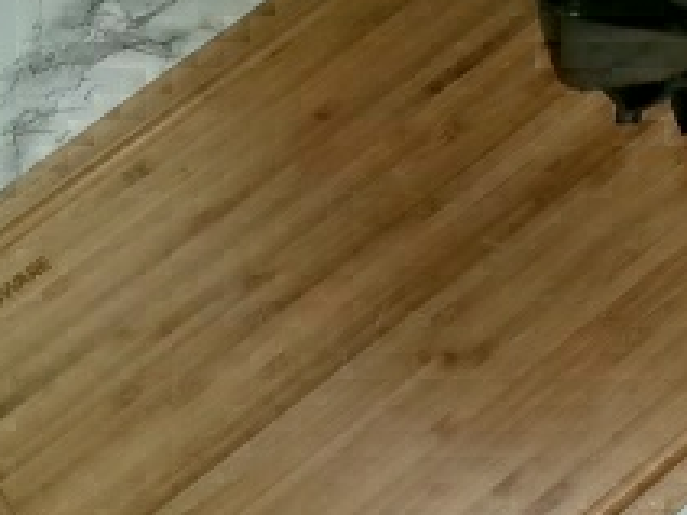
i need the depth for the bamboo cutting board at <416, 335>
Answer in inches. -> Depth: 16.9 in.
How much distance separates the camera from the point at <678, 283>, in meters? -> Maybe 0.418 m.
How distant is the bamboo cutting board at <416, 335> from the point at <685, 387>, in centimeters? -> Roughly 11.7 cm.
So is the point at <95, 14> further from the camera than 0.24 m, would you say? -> Yep.
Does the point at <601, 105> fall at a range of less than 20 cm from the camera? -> Nope.
